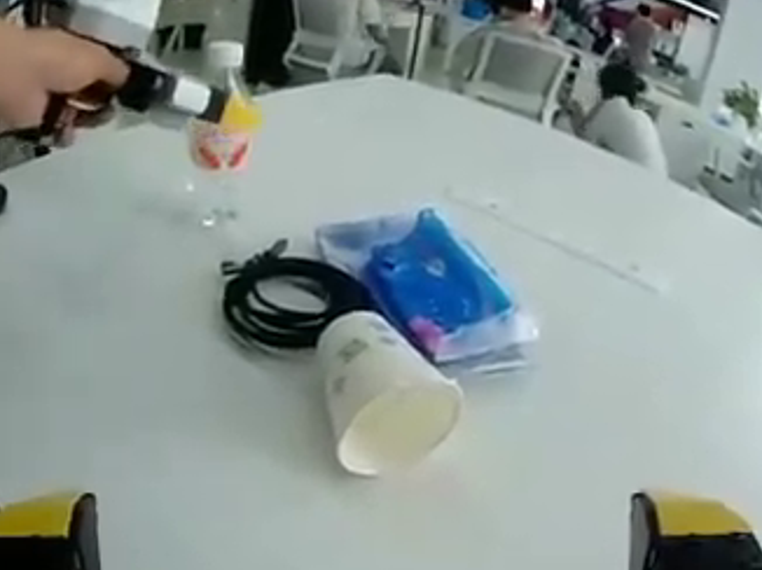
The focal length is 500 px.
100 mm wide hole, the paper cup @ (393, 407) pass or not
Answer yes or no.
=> yes
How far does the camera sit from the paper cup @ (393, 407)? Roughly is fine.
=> 251 mm
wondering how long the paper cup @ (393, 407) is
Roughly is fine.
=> 93 mm
